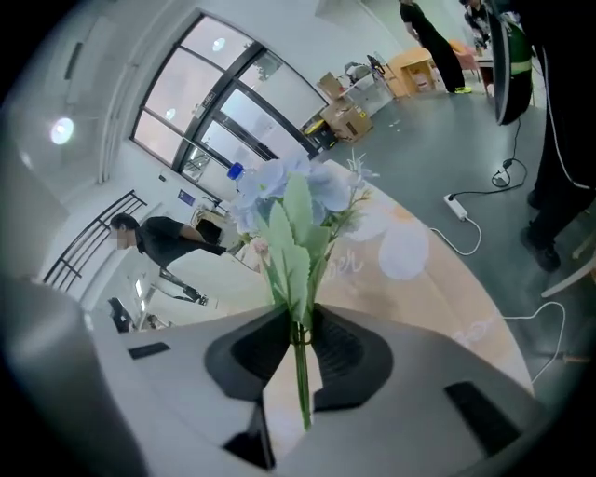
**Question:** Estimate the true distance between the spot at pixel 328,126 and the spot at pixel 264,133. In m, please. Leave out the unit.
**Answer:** 1.402

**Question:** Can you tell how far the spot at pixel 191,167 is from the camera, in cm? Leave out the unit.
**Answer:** 286.0

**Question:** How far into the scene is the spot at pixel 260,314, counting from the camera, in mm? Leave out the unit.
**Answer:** 78

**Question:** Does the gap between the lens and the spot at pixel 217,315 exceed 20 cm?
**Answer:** Yes

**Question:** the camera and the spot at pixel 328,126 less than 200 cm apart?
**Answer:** No

